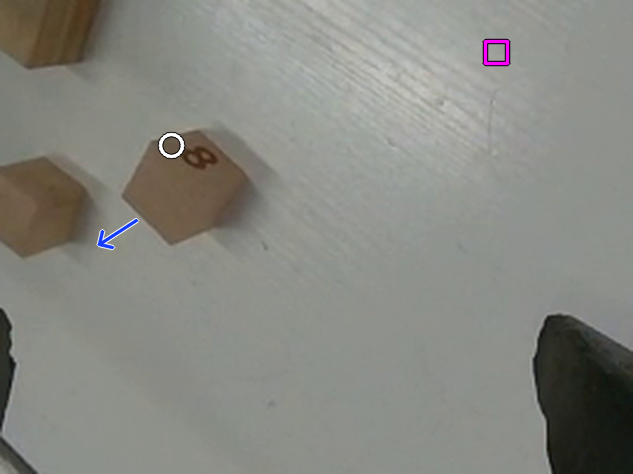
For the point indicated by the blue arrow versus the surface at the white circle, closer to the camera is the surface at the white circle.
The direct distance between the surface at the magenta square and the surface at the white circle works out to 13 cm.
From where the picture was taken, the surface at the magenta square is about 30 cm away.
